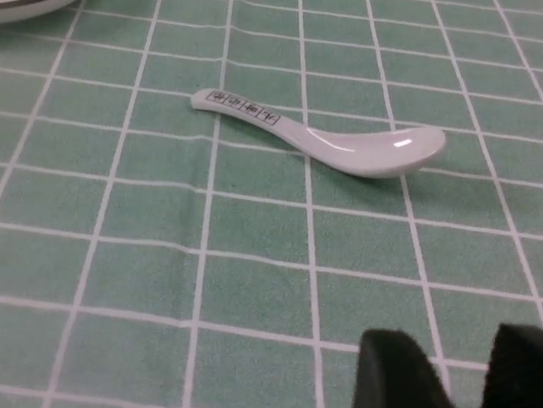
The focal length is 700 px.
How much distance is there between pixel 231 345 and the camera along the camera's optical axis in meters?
0.267

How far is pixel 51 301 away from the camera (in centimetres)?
26.6

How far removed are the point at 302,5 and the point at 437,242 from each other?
8.78 inches

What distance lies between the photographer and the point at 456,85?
434mm

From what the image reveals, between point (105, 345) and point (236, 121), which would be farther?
point (236, 121)

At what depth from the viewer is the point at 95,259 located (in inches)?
11.25

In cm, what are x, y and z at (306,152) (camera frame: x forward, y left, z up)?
(35.5, -1.7, 2.6)

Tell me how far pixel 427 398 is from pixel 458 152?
1.008 feet

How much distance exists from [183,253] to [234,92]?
0.128 meters

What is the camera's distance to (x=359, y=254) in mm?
314

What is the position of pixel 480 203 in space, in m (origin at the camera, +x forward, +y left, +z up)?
(0.355, -0.101, 0.000)

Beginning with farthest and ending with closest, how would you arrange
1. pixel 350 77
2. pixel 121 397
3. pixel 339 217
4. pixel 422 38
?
pixel 422 38 > pixel 350 77 > pixel 339 217 > pixel 121 397

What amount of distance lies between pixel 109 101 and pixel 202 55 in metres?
0.074

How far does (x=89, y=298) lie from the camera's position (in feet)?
0.889

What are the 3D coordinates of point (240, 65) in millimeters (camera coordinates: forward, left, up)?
(414, 18, 82)

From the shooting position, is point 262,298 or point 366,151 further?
point 366,151

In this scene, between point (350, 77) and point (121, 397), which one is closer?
point (121, 397)

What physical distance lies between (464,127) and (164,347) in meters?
0.224

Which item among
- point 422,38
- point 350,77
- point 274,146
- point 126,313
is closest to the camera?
point 126,313

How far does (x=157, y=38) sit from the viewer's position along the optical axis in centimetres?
42.3

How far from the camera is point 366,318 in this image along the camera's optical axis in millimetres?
288

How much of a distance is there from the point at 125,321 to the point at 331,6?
30.0 cm

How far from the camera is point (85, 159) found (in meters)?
0.331
